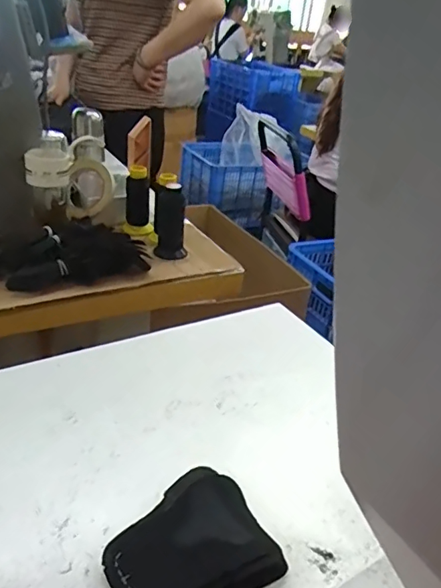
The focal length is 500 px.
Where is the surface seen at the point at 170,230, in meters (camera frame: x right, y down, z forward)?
(-0.085, -0.106, 0.846)

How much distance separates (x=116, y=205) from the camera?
91.8 centimetres

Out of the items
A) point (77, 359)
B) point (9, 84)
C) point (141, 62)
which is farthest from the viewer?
point (141, 62)

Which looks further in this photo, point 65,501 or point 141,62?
point 141,62

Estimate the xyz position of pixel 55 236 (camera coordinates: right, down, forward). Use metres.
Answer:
(-0.244, -0.084, 0.736)

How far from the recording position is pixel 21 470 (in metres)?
0.470

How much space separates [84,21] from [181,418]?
1155mm

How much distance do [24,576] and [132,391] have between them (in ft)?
0.748

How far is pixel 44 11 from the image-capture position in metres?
0.741

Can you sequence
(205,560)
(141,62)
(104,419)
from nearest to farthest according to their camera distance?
(205,560)
(104,419)
(141,62)

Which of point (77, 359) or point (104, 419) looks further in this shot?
point (77, 359)

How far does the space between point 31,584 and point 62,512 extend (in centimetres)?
6.6

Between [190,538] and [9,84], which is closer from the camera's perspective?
[190,538]

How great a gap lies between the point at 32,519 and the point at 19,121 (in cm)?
56.1

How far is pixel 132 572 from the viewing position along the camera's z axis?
0.389 m

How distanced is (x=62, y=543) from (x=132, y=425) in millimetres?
145

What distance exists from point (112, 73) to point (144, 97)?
11.5cm

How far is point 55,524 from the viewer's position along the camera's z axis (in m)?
0.430

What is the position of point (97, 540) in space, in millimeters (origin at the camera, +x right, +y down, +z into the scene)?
(-106, 212, 419)

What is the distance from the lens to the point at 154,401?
57.2 cm

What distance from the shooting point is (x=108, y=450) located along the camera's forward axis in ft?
1.652

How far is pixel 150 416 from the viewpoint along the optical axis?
55.2cm

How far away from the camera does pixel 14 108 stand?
0.717 metres
